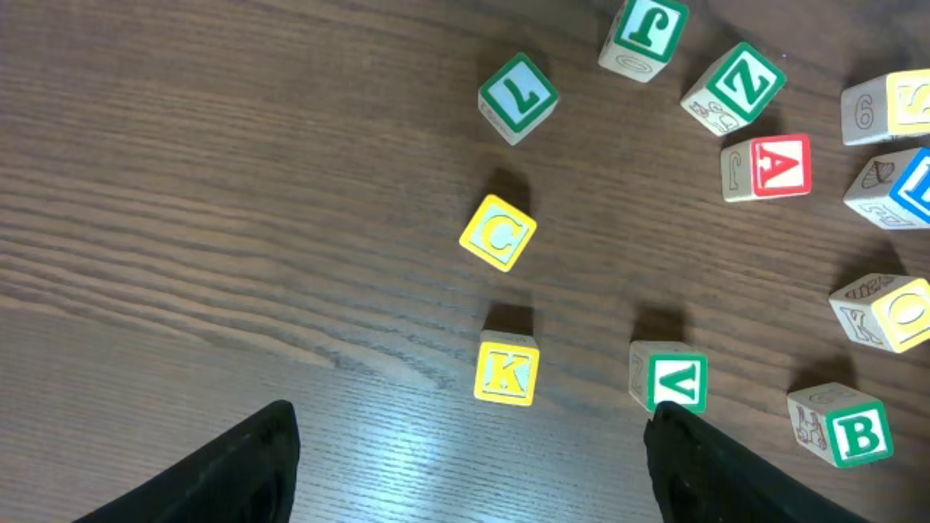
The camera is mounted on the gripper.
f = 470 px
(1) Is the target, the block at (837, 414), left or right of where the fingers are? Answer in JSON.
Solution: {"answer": "right"}
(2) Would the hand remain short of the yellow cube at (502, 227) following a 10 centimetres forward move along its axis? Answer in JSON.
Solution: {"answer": true}
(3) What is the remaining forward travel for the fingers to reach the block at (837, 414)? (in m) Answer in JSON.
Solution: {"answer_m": 0.108}
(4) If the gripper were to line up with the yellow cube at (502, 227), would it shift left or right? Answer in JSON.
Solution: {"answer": "right"}
